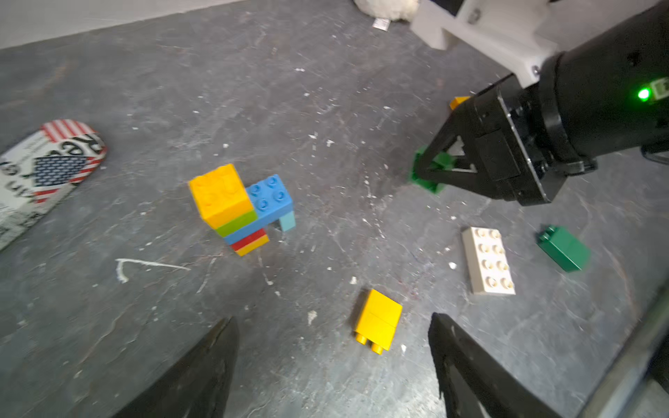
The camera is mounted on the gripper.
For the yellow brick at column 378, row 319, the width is 0.034 m.
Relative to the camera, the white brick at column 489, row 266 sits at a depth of 0.239 m.
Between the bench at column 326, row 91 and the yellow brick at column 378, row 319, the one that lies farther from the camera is the bench.
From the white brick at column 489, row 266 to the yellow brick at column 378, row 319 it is 0.127 m.
